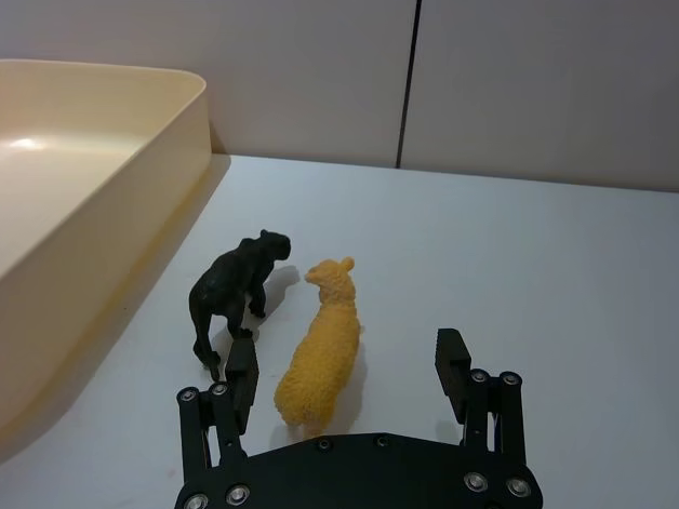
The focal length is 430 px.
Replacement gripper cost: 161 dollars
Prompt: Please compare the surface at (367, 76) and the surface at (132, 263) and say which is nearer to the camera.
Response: the surface at (132, 263)

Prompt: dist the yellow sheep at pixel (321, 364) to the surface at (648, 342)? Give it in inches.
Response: 9.1 inches

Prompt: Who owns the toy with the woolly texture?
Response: Can't tell from the photo.

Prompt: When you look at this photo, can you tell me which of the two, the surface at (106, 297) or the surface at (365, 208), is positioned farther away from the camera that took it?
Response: the surface at (365, 208)

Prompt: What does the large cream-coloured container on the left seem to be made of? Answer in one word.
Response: Plastic

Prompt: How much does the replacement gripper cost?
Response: The replacement gripper costs 161 dollars.

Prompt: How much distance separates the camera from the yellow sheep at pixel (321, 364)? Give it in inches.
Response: 7.6 inches

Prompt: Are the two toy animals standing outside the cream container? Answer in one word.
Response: Yes

